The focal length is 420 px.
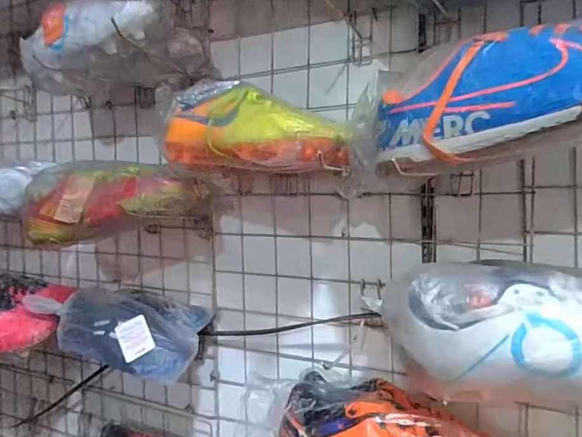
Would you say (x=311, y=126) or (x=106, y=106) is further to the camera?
(x=106, y=106)

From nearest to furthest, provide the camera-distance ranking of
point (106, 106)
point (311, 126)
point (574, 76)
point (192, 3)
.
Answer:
point (574, 76), point (311, 126), point (192, 3), point (106, 106)

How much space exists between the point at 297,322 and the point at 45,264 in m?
0.531

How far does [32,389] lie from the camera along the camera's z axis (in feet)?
2.851

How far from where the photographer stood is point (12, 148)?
841mm

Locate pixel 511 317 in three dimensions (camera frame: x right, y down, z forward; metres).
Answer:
(0.171, 0.077, 0.328)

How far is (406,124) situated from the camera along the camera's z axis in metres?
0.366

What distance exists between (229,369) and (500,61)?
0.569 m

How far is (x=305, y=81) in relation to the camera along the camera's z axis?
0.589m

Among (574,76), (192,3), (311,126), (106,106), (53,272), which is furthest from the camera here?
(53,272)

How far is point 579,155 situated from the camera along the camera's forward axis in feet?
1.526

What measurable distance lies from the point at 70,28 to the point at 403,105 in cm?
41.4

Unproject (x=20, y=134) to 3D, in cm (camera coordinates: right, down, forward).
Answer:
(-52.8, -16.4, 82.7)

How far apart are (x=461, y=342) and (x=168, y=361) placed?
0.375 meters

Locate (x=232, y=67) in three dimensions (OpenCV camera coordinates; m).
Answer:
(-0.087, -0.226, 0.634)

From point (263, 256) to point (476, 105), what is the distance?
390mm

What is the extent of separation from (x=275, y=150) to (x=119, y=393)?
62.4cm

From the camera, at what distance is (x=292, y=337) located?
630 millimetres

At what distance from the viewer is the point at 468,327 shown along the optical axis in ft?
1.111

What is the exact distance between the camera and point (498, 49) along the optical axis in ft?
1.059

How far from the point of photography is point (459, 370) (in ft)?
1.139

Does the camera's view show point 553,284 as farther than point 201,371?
No
